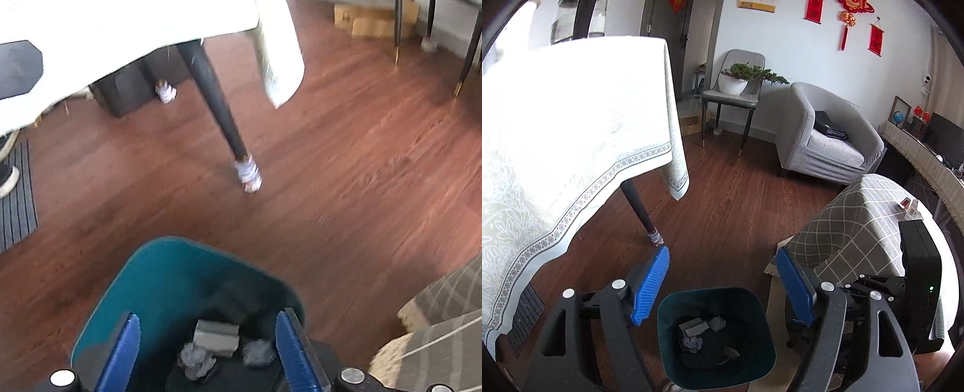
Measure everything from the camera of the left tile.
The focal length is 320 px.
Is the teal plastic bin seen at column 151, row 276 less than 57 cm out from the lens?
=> yes
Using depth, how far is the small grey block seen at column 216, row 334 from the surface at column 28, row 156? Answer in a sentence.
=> A string stretched from the small grey block seen at column 216, row 334 to the surface at column 28, row 156 would measure 103.8 cm.
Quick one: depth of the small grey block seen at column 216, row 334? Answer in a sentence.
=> From the viewpoint of this photo, the small grey block seen at column 216, row 334 is 50.0 cm away.
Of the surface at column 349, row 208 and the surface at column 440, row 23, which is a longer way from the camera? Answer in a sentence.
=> Of the pair the surface at column 349, row 208 and the surface at column 440, row 23, the one farther out is the surface at column 440, row 23.
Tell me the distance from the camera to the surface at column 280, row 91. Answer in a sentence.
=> From where the picture was taken, the surface at column 280, row 91 is about 49.1 cm away.
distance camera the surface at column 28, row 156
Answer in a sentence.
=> Measured from the camera, the surface at column 28, row 156 is 104.2 cm away.
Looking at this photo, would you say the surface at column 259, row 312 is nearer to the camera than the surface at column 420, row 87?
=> yes
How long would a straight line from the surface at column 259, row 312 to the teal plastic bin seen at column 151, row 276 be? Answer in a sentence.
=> The vector from the surface at column 259, row 312 to the teal plastic bin seen at column 151, row 276 has a length of 16.8 cm.
